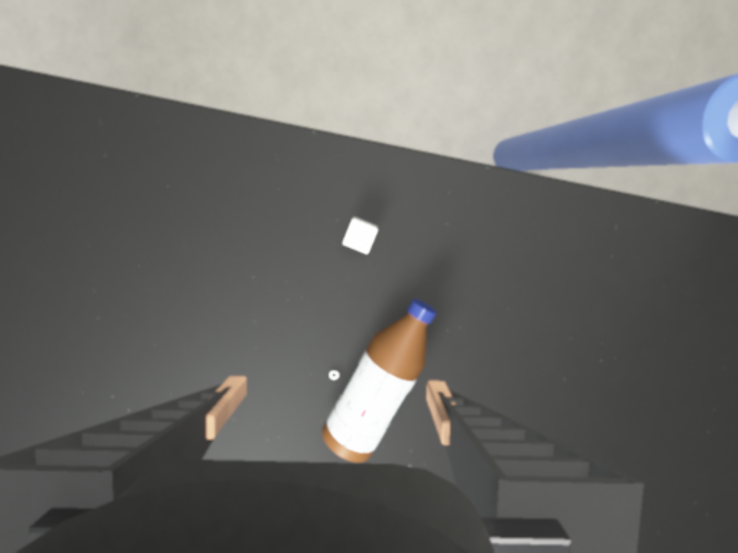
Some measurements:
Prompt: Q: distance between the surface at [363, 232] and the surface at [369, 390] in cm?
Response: 17.2 centimetres.

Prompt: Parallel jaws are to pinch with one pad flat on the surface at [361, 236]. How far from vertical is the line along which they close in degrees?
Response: 0 degrees.

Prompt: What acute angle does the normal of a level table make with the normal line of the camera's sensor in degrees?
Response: 14 degrees.

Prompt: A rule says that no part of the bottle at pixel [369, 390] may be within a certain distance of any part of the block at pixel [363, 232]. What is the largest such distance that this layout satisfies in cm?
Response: 7.2 centimetres.

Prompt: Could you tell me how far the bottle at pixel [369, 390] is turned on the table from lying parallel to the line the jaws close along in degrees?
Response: 64 degrees.

